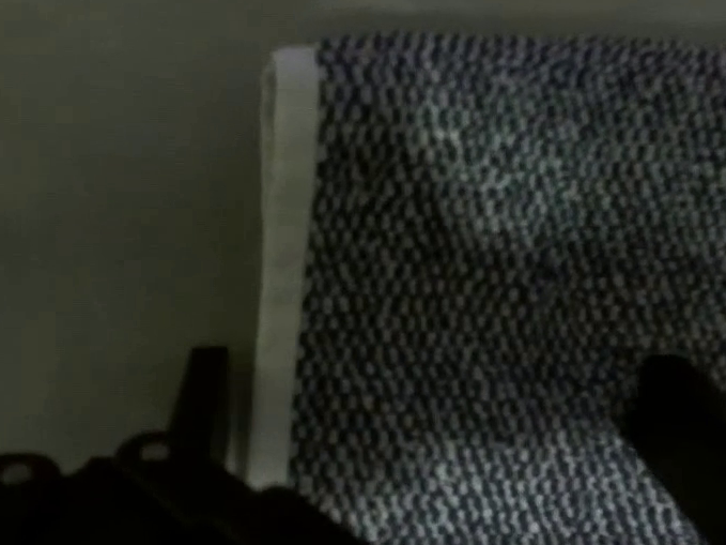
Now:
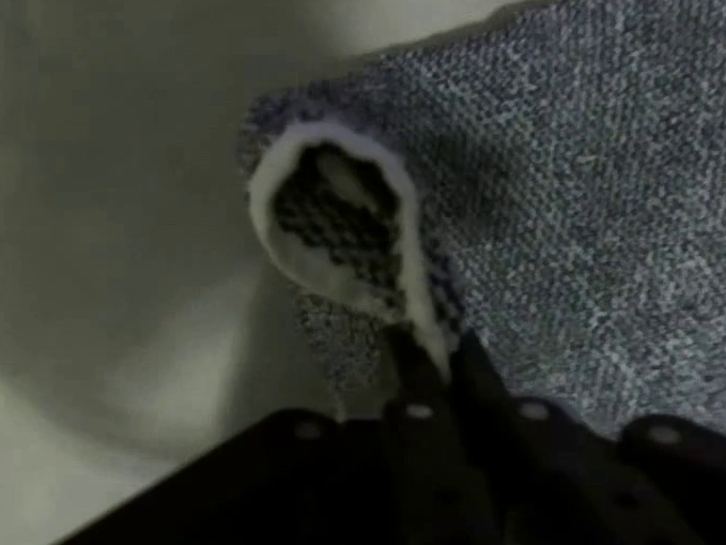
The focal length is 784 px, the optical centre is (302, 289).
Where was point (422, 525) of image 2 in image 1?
on the gripper
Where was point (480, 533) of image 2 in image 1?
on the gripper
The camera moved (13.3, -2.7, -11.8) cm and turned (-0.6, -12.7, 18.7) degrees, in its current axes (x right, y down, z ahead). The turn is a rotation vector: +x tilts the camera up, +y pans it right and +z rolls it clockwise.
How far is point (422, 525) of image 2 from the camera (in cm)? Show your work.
In image 1: it moves with the camera, so can't triangulate
Estimated depth: about 9.3 cm
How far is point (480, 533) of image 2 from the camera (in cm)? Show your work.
In image 1: it moves with the camera, so can't triangulate
Estimated depth: about 9.2 cm
